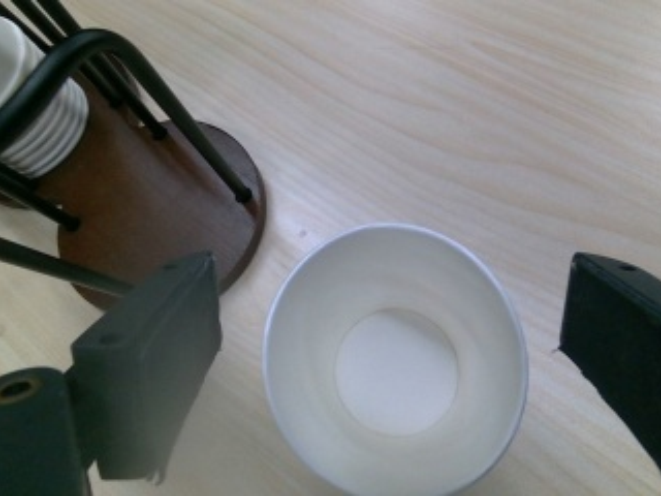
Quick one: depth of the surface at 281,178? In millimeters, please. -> Roughly 235 millimeters
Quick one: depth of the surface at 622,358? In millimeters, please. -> Roughly 77 millimeters
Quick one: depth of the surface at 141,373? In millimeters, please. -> Roughly 66 millimeters
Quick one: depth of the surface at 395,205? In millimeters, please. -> Roughly 220 millimeters
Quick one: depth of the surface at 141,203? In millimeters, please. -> Roughly 231 millimeters
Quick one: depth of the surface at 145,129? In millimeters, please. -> Roughly 246 millimeters
